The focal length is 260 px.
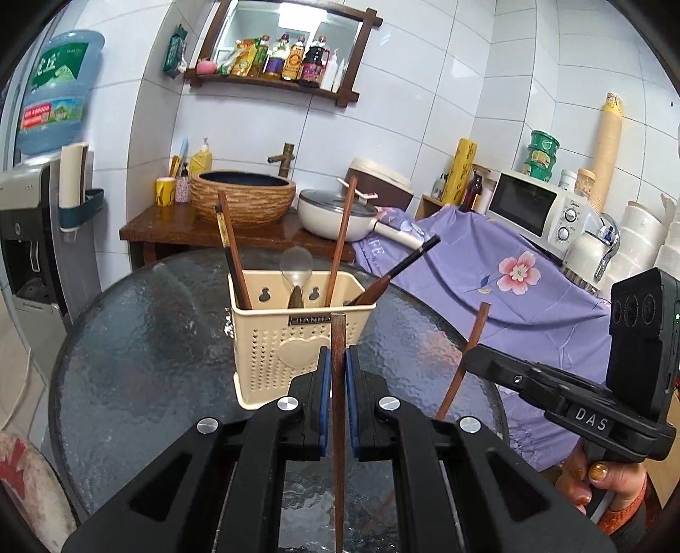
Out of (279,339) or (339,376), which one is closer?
(339,376)

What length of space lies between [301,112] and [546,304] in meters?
1.185

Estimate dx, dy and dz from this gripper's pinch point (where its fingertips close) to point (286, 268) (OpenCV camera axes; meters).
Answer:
(-0.055, -0.053, 0.136)

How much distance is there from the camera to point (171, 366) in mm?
295

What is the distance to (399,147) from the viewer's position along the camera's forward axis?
113.8cm

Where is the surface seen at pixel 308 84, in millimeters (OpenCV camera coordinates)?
(-124, -803, 804)

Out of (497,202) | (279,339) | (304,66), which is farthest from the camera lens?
(497,202)

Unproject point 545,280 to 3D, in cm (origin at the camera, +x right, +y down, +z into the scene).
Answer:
(64.7, -1.8, 63.2)

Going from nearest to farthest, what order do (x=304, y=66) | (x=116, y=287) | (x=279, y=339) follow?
(x=279, y=339) → (x=116, y=287) → (x=304, y=66)

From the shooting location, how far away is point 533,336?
1.992ft

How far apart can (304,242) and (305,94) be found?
0.710 metres

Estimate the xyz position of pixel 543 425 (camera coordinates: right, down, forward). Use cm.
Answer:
(43.5, 29.8, 36.8)

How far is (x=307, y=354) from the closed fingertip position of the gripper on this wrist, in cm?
14.1

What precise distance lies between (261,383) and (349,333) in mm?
113

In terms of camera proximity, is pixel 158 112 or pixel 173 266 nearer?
pixel 173 266

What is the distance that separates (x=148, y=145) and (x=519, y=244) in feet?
4.565

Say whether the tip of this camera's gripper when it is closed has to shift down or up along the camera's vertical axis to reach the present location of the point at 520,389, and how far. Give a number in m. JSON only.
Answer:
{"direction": "down", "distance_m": 0.025}

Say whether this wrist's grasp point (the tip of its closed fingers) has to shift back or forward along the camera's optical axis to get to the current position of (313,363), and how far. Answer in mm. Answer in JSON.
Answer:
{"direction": "forward", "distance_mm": 147}

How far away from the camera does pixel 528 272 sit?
0.692 metres

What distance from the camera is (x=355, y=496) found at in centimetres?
21.3

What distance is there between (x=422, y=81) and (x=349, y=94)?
424mm

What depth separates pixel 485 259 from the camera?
86.0 centimetres

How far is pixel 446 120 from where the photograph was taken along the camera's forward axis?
1096 mm

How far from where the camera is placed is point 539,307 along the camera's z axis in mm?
621

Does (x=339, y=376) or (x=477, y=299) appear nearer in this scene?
(x=339, y=376)

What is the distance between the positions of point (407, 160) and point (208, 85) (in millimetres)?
1021

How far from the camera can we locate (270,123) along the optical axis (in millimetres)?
944
